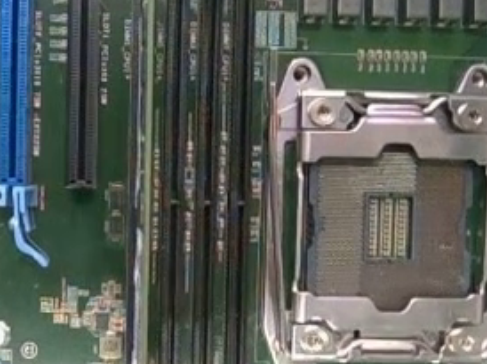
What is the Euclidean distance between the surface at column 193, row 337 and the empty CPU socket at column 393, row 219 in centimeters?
7.2
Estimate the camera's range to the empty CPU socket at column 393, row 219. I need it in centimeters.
22.6
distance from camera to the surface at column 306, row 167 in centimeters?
22.1
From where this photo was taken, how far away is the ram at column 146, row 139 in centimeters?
21.4
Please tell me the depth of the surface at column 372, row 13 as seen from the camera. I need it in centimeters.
22.4
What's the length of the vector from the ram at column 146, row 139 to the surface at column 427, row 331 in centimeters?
10.5
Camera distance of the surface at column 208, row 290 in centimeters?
21.6
